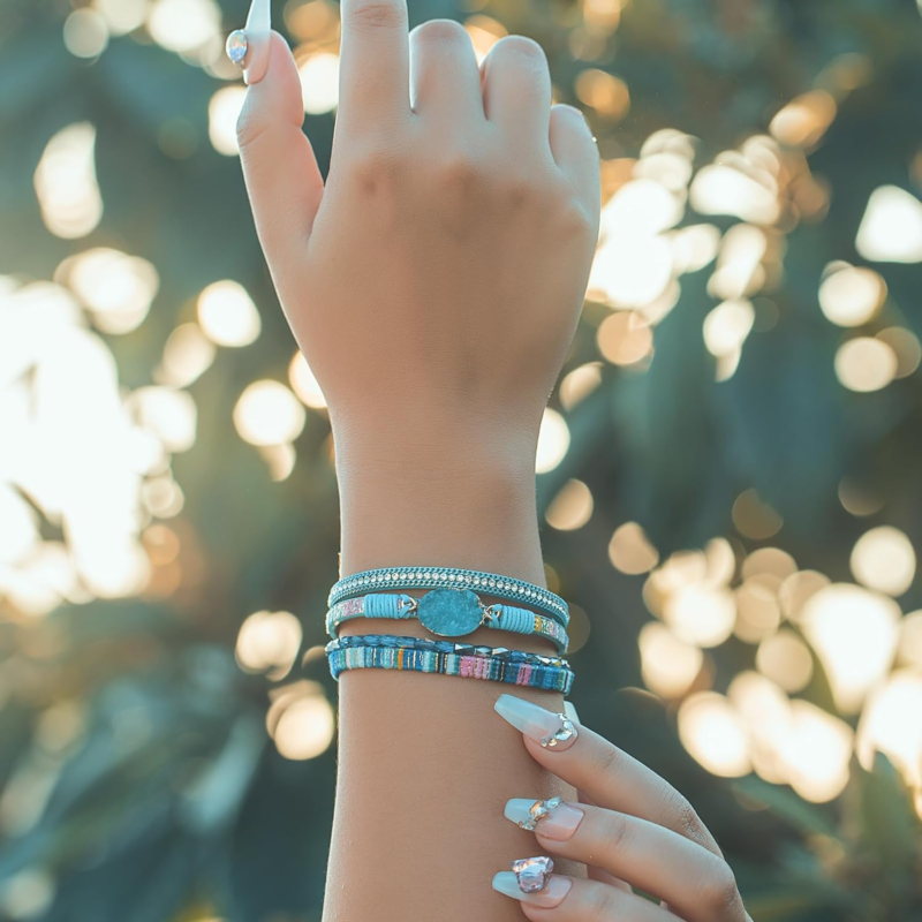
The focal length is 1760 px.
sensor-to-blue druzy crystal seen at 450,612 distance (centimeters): 48.3
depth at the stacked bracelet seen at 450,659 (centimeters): 48.0
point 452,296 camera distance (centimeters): 49.4
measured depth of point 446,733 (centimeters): 47.4
